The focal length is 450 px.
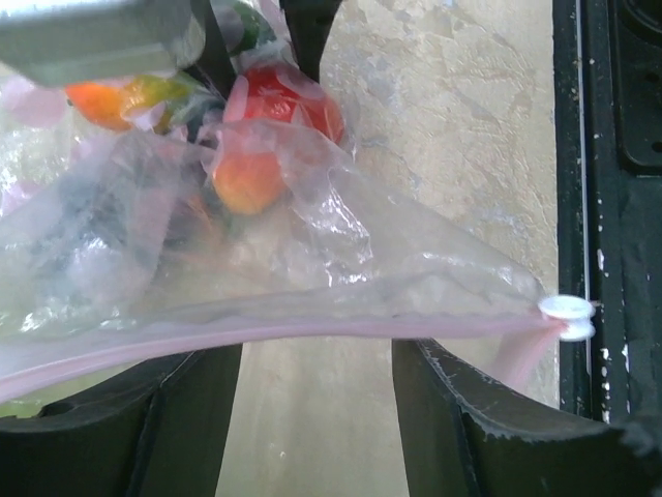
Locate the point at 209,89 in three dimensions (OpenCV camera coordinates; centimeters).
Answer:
(-6.1, -7.9, 22.3)

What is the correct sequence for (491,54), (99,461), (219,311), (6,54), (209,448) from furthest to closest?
(491,54), (219,311), (209,448), (6,54), (99,461)

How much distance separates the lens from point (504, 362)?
20.1 cm

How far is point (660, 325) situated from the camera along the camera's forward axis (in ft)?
0.623

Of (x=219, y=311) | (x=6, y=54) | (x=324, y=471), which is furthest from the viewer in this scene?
(x=219, y=311)

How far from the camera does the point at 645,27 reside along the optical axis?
0.746 feet

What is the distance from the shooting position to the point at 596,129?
227 mm

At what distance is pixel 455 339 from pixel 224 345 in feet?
0.397

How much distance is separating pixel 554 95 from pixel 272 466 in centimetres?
24.0

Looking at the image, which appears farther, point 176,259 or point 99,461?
point 176,259

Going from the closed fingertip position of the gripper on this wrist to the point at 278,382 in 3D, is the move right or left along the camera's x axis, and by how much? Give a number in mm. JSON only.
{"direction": "left", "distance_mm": 20}

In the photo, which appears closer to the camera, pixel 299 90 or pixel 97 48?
pixel 97 48

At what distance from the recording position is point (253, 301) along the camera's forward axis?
0.229 metres

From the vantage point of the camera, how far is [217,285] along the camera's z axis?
237 millimetres

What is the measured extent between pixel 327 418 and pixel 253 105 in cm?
14.9

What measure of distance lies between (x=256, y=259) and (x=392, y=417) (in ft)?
0.339

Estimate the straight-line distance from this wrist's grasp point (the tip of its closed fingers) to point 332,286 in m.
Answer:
0.075

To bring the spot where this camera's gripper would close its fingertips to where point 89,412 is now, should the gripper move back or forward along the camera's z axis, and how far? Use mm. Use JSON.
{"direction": "back", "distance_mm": 77}

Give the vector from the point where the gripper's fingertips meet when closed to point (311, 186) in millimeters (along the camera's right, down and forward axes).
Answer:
(-4, -55, 71)

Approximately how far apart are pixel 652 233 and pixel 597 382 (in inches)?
2.93

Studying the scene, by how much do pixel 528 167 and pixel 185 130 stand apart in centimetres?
18.0

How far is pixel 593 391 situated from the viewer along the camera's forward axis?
18.9cm

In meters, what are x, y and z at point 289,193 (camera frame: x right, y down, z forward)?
(-0.021, -0.027, 0.221)

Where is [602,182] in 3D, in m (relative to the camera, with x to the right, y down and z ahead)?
(0.134, -0.032, 0.217)

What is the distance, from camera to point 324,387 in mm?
213

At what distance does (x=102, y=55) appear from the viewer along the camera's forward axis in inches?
3.47

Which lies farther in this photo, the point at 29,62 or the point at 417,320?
the point at 417,320
